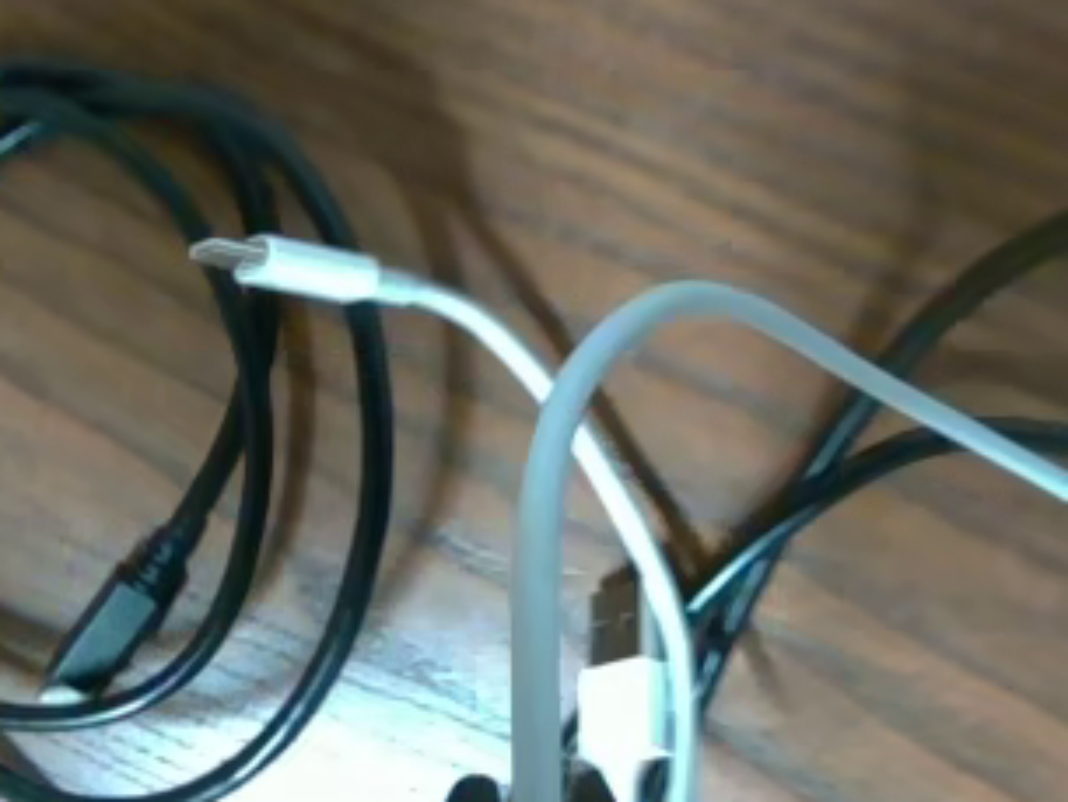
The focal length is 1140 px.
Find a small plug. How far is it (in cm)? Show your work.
Pixel: (124, 618)
Opposite edges: (71, 687), (186, 528)
Size in the image = √((186 − 71)² + (687 − 528)²) = 196 px
Real size ≈ 3.3 cm
Depth = focal length × real size ÷ size in the image = 1140 × 3.3 ÷ 196 = 19.2 cm
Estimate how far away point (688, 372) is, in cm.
17.4
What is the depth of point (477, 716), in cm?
18.5
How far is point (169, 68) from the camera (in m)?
0.183
